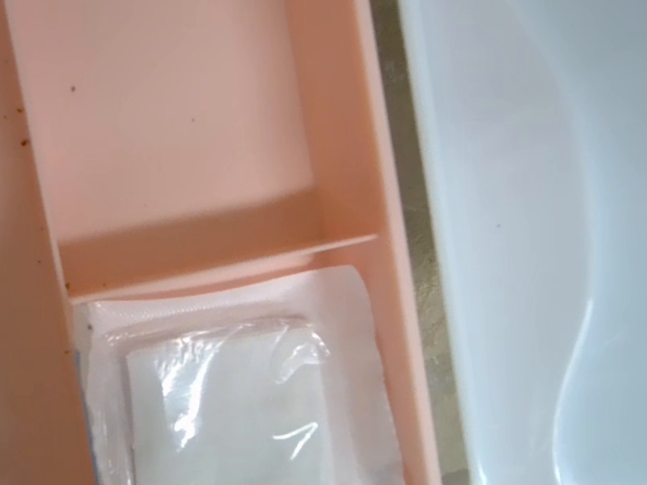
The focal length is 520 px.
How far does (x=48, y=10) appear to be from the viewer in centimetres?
10.1

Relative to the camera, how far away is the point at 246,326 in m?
0.119

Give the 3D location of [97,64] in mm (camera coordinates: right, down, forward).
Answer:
(-49, -36, 107)

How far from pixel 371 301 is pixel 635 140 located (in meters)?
0.066

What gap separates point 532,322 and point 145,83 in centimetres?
10.6

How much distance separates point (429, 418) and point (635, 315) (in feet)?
0.175

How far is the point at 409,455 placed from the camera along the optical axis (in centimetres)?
13.3

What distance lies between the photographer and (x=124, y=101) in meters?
0.110

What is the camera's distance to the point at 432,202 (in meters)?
0.132

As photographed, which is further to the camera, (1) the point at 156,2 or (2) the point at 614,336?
(2) the point at 614,336

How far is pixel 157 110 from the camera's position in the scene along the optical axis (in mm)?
114

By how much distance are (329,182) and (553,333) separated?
64 millimetres

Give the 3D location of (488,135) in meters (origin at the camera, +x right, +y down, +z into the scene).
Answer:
(0.036, -0.023, 0.139)

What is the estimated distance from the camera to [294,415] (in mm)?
125

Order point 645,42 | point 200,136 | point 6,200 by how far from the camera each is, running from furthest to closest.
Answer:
point 645,42 → point 200,136 → point 6,200

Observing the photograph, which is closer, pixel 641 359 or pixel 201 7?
pixel 201 7

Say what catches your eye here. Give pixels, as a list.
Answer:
- gauze packet (232, 437)

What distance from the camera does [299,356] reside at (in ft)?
0.412
